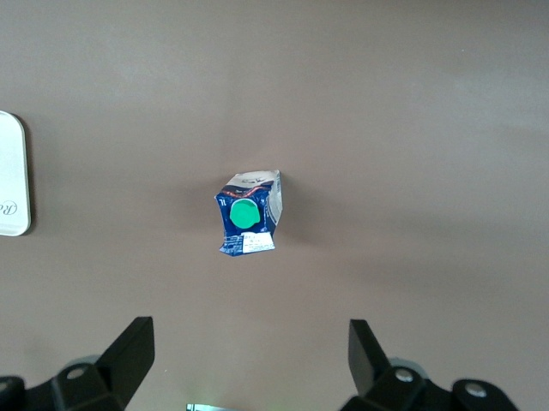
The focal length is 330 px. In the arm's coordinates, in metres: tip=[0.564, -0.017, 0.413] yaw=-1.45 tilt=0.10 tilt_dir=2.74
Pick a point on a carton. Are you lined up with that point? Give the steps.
Carton: at (250, 215)
Where the gripper would land: (278, 199)
Error right in the image ≈ -0.028 m
Error up in the image ≈ 0.005 m (as if seen from straight overhead; perspective puts the point's pixel below the landing spot)
Image right, in the arm's axes = (cos(yaw), sin(yaw)) = (cos(-1.45), sin(-1.45)) = (0.121, -0.993)
Image up, in the arm's axes = (-sin(yaw), cos(yaw)) = (0.993, 0.121)
Move = error right × image right + error up × image up = -0.028 × (0.121, -0.993) + 0.005 × (0.993, 0.121) = (0.002, 0.028) m
Goal = tip + move = (0.564, -0.017) + (0.002, 0.028) = (0.566, 0.011) m
Distance to move = √(0.002² + 0.028²) = 0.028 m
Lined up (within 0.02 m)? 0.028 ≥ 0.02, so no
